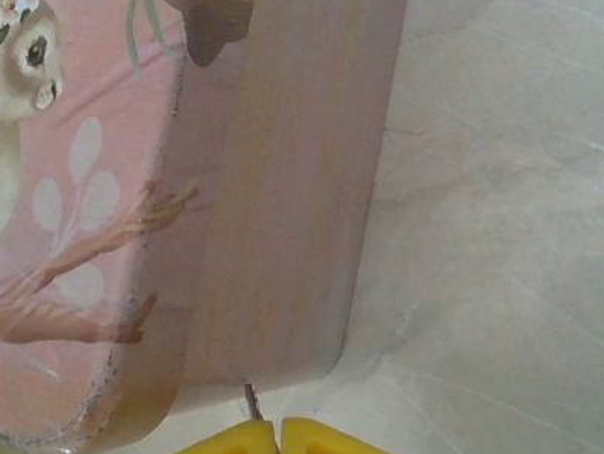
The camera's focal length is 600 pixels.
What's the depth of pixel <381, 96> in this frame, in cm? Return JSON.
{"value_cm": 15.0}
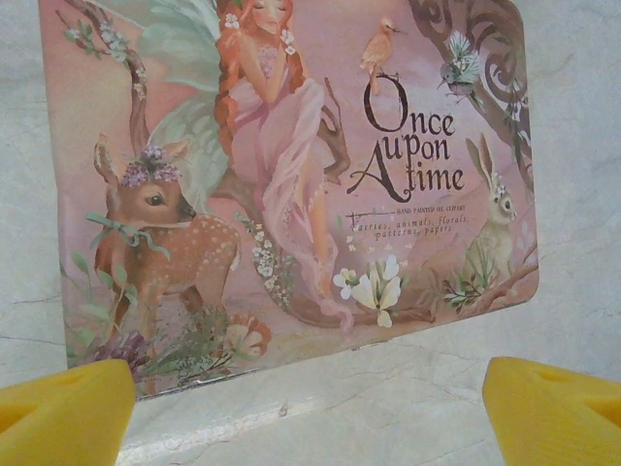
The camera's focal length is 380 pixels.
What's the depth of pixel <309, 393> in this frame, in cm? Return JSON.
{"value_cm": 25.2}
